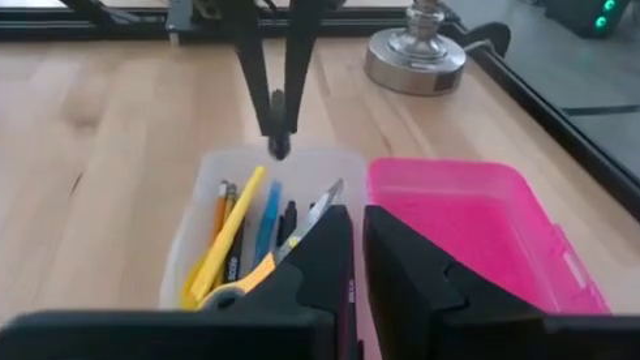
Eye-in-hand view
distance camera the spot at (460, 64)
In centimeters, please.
51.4
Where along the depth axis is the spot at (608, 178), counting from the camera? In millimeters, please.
406
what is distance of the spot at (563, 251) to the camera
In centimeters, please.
30.6
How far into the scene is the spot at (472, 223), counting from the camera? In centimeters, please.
35.8
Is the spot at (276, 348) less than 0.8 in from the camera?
no
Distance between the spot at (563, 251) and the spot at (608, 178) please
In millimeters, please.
153
